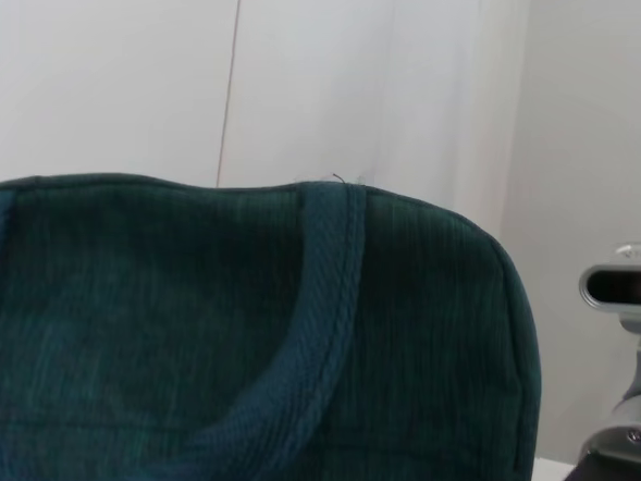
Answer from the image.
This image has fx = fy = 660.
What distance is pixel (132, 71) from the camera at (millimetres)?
Around 564 mm.
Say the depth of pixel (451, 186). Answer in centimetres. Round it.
Around 126 cm.
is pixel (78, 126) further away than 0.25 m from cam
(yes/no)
Yes.
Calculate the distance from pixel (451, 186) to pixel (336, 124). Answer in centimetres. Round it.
Around 46 cm.
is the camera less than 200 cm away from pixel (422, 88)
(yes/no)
Yes.
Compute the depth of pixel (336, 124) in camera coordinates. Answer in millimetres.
Around 864 mm.
